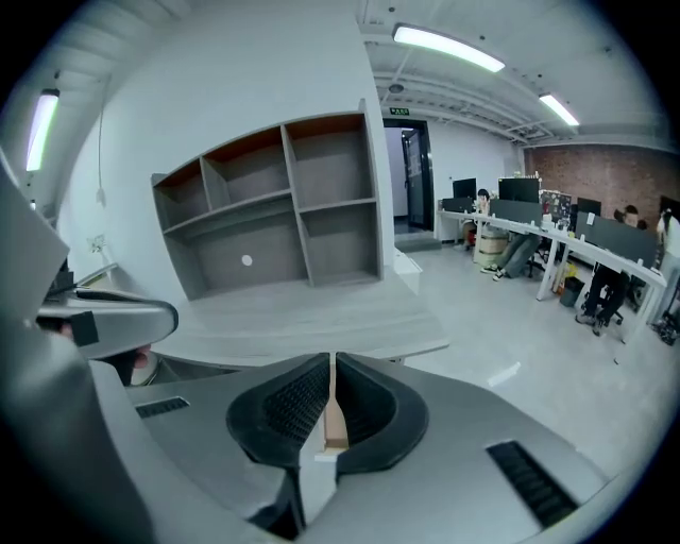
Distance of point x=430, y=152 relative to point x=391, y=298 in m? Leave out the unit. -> 3.57
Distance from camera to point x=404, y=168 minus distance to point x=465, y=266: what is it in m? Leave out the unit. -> 1.08
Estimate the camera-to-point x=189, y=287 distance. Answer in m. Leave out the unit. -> 0.62
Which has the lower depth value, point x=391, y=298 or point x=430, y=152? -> point x=391, y=298
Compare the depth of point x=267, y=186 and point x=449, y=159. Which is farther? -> point x=449, y=159
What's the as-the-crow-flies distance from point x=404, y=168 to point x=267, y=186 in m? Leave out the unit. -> 3.78
